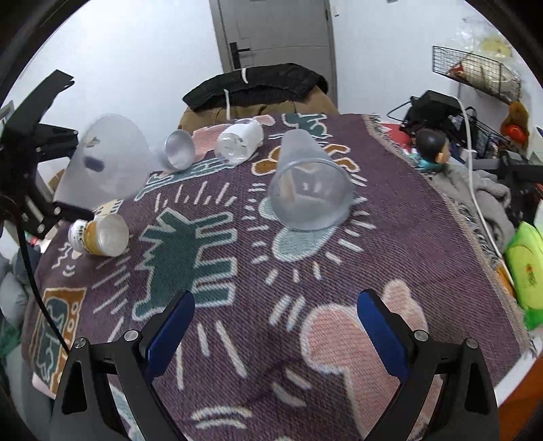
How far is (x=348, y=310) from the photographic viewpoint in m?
0.164

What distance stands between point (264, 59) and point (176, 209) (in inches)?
61.47

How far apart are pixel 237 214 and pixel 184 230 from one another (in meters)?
0.076

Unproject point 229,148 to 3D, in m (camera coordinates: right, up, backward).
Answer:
(-0.080, 0.149, -0.342)

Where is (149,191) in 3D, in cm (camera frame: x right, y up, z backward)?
(-25.4, 8.5, -36.2)

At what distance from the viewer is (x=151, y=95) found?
1224 millimetres

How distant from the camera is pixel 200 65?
1.144m

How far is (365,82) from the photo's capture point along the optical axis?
37.82 inches

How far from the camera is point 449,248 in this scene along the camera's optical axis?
18.0cm

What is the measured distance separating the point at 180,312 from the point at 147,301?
144 millimetres

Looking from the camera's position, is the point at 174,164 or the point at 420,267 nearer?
the point at 420,267

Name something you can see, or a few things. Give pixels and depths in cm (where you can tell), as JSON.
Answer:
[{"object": "green pack", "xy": [526, 271]}, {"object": "patterned purple cloth", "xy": [390, 237], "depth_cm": 20.7}, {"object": "small clear cup", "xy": [180, 149]}, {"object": "clear bottle", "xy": [238, 142]}, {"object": "brownish jar", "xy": [102, 234], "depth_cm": 21.3}]

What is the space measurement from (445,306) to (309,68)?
1.775 m

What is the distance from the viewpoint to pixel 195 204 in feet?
0.989

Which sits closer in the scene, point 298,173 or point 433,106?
point 298,173

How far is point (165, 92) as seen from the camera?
4.092 feet

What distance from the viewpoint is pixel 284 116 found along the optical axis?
1.453ft

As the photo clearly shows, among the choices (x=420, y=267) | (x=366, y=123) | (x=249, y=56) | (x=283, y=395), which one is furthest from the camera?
(x=249, y=56)
